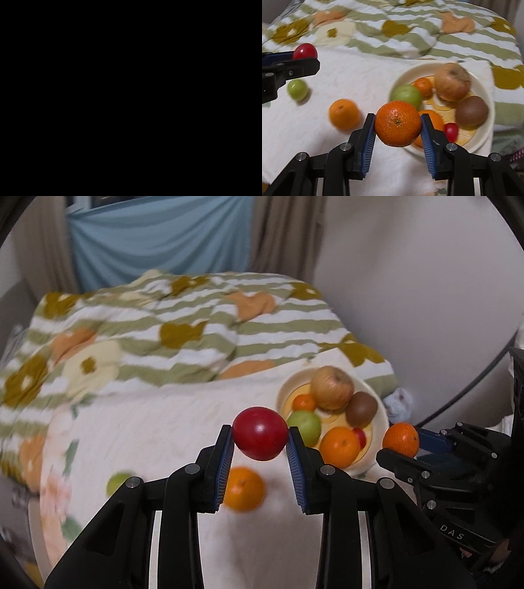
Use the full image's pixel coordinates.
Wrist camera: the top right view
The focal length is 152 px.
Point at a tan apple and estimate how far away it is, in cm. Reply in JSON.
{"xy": [452, 82], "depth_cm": 23.5}
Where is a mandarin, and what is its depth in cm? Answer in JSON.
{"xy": [398, 123], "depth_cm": 9.7}
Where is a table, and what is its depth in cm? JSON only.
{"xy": [352, 70], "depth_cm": 36.0}
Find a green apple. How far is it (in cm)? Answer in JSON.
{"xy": [298, 89], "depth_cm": 28.6}
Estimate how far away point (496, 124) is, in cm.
39.1
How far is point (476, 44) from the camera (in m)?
0.675
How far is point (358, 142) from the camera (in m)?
0.080
